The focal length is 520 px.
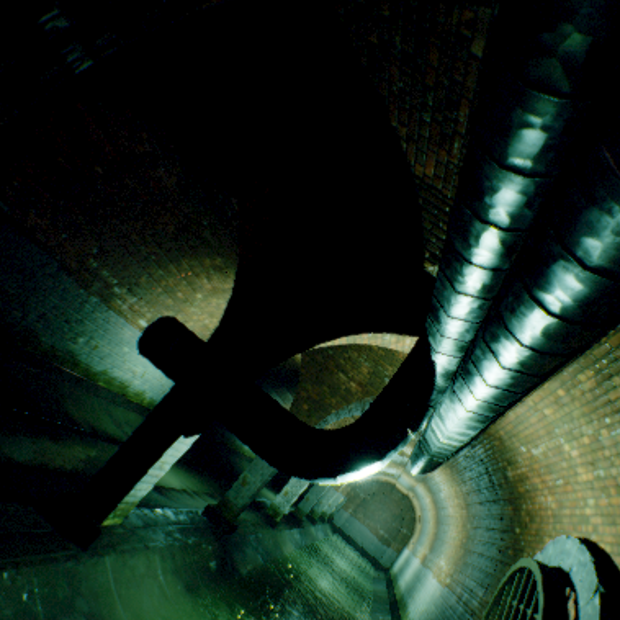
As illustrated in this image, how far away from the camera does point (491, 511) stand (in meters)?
10.4

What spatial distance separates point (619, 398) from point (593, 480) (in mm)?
1506

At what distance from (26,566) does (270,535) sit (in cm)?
1015

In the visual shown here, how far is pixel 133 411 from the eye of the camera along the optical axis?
15.0m

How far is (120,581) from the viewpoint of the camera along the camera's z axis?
18.2 feet

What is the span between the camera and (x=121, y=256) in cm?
1090

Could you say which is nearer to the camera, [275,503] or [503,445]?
[503,445]

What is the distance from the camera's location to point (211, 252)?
11477 millimetres

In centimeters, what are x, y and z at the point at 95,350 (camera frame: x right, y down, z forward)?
(-483, 98, 1225)

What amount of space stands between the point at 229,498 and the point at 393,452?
5.43 metres

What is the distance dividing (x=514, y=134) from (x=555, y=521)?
611cm

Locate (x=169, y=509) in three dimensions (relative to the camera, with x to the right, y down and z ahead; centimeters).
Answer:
(-233, 335, 871)

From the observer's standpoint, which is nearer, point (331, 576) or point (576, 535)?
point (576, 535)

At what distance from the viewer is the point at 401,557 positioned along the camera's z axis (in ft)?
93.1

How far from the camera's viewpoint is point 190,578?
288 inches

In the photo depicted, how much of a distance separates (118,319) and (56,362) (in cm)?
155

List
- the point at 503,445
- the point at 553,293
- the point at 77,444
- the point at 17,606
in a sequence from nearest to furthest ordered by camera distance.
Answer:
1. the point at 553,293
2. the point at 17,606
3. the point at 503,445
4. the point at 77,444

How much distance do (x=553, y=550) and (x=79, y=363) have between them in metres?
10.3

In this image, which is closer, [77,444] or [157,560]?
[157,560]

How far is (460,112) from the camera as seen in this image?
3.41m

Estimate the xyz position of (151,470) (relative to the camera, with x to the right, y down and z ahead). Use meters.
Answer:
(-1.68, 1.72, 5.60)

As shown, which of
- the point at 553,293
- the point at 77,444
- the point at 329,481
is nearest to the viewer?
the point at 553,293

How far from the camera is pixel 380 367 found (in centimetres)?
947
